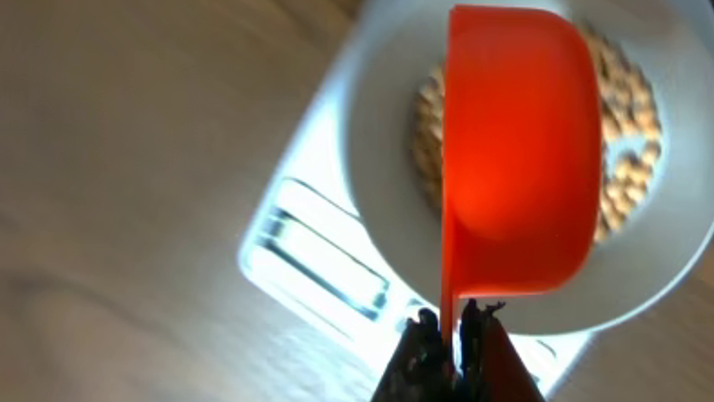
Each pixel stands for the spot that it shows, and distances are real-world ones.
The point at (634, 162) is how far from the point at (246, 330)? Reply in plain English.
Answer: My estimate is 21.4 cm.
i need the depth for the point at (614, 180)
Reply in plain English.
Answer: Estimated at 20.3 cm.
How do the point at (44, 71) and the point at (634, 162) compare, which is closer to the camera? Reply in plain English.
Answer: I'd say the point at (634, 162).
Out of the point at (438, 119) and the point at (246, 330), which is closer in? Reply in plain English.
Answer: the point at (438, 119)
